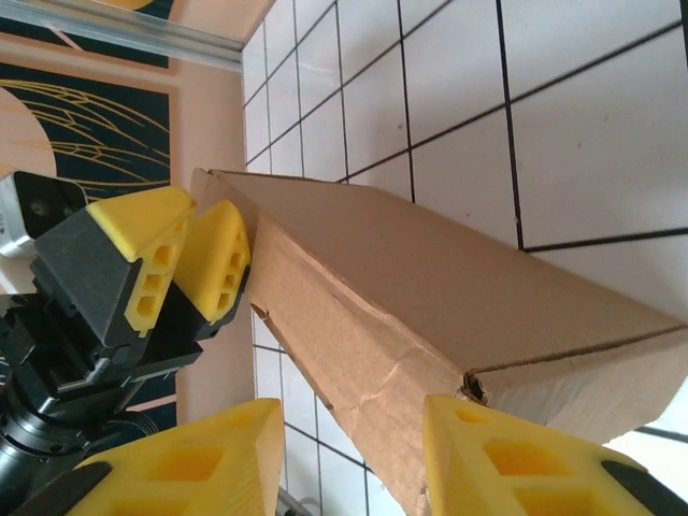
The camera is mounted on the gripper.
The camera is separated from the box at 430,290 by 6.7 inches.
In terms of distance to the camera, between the point at 318,123 and the point at 327,383 the larger belongs to the point at 318,123.
From where the picture was taken, the point at 498,381 is about 4.6 inches away.
The range from the camera to the point at 628,201 is 8.8 inches.
From the point at 133,318 to the point at 662,373 it is 8.9 inches.
Along the camera's viewing axis, the point at 662,373 is 7.1 inches out.
The point at 318,242 has a depth from the camera of 8.0 inches.
